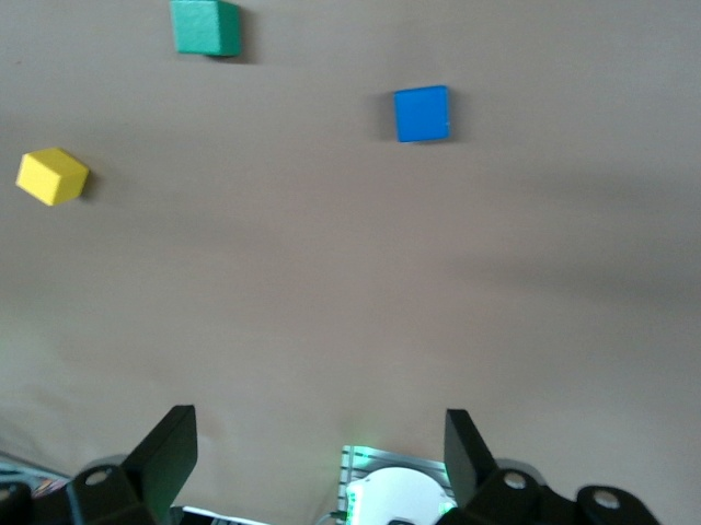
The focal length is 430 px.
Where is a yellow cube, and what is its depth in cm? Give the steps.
Position in the image: (52, 175)
Opposite edges: (37, 197), (66, 152)
Size in the image = √((66 - 37)² + (197 - 152)²) = 54 px
Real size ≈ 6.9 cm
Distance from the camera = focal length × real size / size in the image = 430 × 6.9 / 54 = 54.9 cm
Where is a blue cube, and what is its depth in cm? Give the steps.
Position in the image: (422, 106)
Opposite edges: (395, 116), (448, 111)
Size in the image = √((448 - 395)² + (116 - 111)²) = 53 px
Real size ≈ 5.1 cm
Distance from the camera = focal length × real size / size in the image = 430 × 5.1 / 53 = 41.4 cm
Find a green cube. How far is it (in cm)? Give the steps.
Position in the image: (205, 24)
Opposite edges: (173, 27), (239, 27)
Size in the image = 239 - 173 = 66 px
Real size ≈ 6.6 cm
Distance from the camera = focal length × real size / size in the image = 430 × 6.6 / 66 = 43.0 cm
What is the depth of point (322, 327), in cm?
60.4
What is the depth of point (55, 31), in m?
0.493
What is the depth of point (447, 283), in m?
0.542
